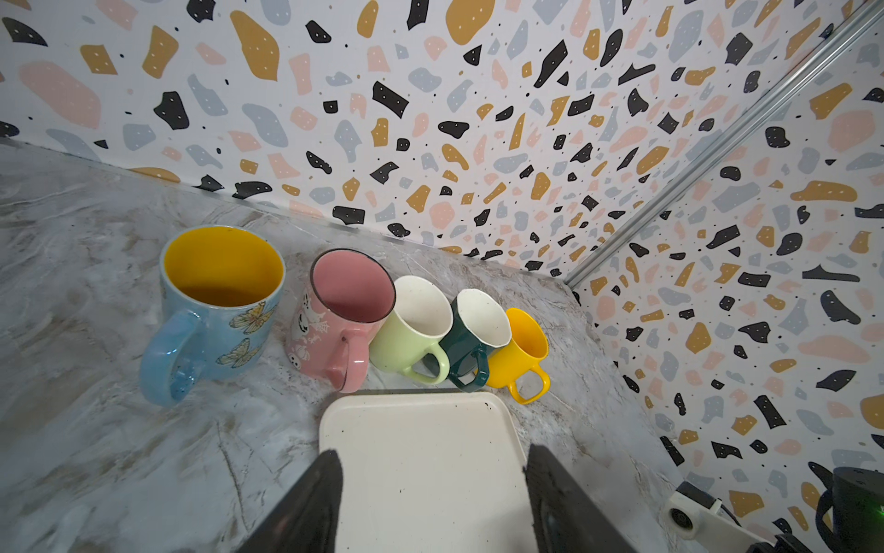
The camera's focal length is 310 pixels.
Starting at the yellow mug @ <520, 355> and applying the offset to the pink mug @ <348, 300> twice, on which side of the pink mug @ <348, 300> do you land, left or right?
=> Left.
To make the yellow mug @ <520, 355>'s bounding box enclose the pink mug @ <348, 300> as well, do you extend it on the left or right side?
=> Left.
